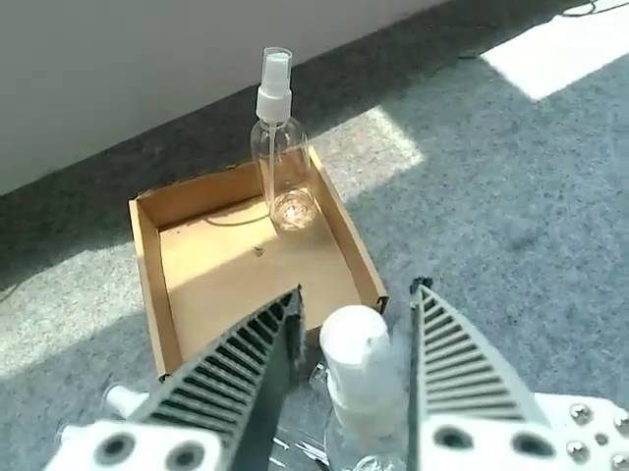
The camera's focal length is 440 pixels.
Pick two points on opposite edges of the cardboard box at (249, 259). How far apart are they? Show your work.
Physical size ≈ 15.7 cm
Edge pixels: (141, 283), (359, 236)
Size in the image = √((359 - 141)² + (283 - 236)²) = 223 px
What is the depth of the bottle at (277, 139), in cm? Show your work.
Physical size ≈ 3.9 cm
Edge pixels: (251, 143), (305, 135)
Size in the image = √((305 - 251)² + (143 - 135)²) = 55 px
Depth = focal length × physical size / size in the image = 440 × 3.9 / 55 = 31.2 cm
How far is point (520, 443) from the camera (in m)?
0.074
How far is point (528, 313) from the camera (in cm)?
32.5
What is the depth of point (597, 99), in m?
0.443
